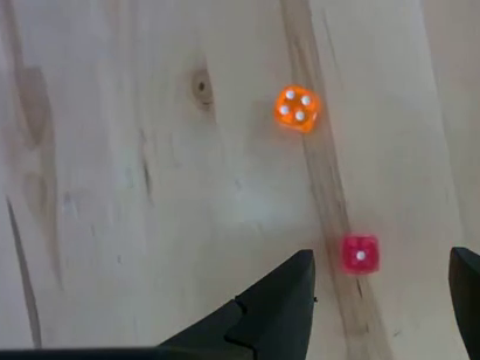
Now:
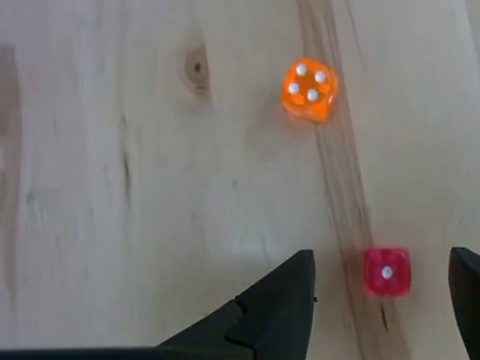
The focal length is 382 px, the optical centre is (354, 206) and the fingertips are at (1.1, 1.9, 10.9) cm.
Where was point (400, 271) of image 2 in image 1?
[372, 254]
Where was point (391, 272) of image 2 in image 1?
[364, 255]
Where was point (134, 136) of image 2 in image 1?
[151, 145]
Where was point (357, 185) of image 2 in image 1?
[337, 183]
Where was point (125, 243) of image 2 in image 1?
[150, 234]
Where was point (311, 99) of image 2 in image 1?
[299, 119]
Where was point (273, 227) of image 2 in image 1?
[270, 218]
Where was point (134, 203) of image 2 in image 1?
[155, 201]
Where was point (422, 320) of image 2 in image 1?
[389, 289]
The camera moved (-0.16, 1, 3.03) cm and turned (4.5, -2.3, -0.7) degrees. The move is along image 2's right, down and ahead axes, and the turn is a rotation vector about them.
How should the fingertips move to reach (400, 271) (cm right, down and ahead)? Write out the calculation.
In image 1: (372, 254)
Lens distortion: small
With the camera's turn undone = (372, 254) rotated by (-4.5, 2.3, 0.7) degrees = (387, 285)
Disparity in y = 285 - 271 = 14 px
Pixels from centre = 285 - 206 = 79 px
Depth = (focal length * move down - pixels from centre * move ahead) / disparity = (382 * 1 - 79 * 3.03) / 14 = (382 - 239.37) / 14 = 142.63 / 14 = 10.2 cm
Right of the camera = (x - centre x) * depth / focal length = (400 - 354) * 10.2 / 382 = 1.2 cm
Down from the camera = (y - centre y) * depth / focal length = (271 - 206) * 10.2 / 382 = 1.7 cm
From the fingertips = (right, down, depth) - fingertips = (1.2, 1.7, 10.2) - (1.1, 1.9, 10.9) = (0.1, -0.2, -0.7) cm
If I closed now, would that point be between the fingertips? yes
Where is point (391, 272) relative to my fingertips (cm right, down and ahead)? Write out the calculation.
In image 1: (364, 255)
Lens distortion: small
With the camera's turn undone = (364, 255) rotated by (-4.5, 2.3, 0.7) degrees = (379, 286)
Disparity in y = 286 - 272 = 14 px
Pixels from centre = 286 - 206 = 80 px
Depth = (focal length * move down - pixels from centre * move ahead) / disparity = (382 * 1 - 80 * 3.03) / 14 = (382 - 242.4) / 14 = 139.6 / 14 = 10.0 cm
Right of the camera = (x - centre x) * depth / focal length = (391 - 354) * 10.0 / 382 = 1.0 cm
Down from the camera = (y - centre y) * depth / focal length = (272 - 206) * 10.0 / 382 = 1.7 cm
From the fingertips = (right, down, depth) - fingertips = (1.0, 1.7, 10.0) - (1.1, 1.9, 10.9) = (-0.1, -0.2, -0.9) cm
If I closed now, would that point be between the fingertips? yes
